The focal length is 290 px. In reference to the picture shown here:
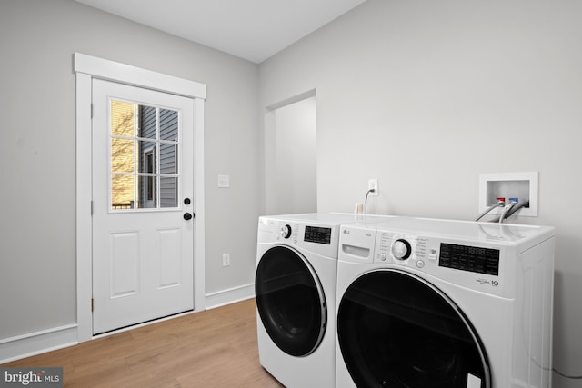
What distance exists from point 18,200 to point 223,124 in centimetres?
158

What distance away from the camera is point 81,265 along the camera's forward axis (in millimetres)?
2029

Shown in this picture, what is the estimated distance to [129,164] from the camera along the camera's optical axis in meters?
2.28

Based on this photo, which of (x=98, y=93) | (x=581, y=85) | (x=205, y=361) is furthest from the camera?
(x=98, y=93)

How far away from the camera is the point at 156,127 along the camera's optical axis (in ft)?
7.89

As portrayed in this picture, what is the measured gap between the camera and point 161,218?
2396mm

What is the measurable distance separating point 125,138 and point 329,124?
5.17ft

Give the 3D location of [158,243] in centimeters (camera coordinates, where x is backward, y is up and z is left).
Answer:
(-238, -40, 107)

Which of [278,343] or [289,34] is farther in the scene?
[289,34]

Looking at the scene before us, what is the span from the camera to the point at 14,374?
5.33 ft

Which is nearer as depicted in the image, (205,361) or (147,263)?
(205,361)

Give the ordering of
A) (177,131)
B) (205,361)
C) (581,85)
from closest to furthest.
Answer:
(581,85) < (205,361) < (177,131)

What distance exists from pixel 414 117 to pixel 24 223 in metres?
2.51

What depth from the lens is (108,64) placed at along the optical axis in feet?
7.00

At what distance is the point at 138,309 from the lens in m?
2.27

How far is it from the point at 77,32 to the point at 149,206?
51.3 inches

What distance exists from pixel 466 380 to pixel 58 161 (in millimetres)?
2449

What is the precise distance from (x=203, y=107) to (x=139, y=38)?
680 millimetres

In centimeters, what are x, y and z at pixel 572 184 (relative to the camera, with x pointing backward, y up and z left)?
(-126, 4, -120)

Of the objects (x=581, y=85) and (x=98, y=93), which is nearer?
(x=581, y=85)

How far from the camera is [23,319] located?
1.84 metres

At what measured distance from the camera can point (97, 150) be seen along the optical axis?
6.94 ft

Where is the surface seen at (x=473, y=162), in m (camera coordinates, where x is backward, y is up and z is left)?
(-1.54, 0.17, -0.95)
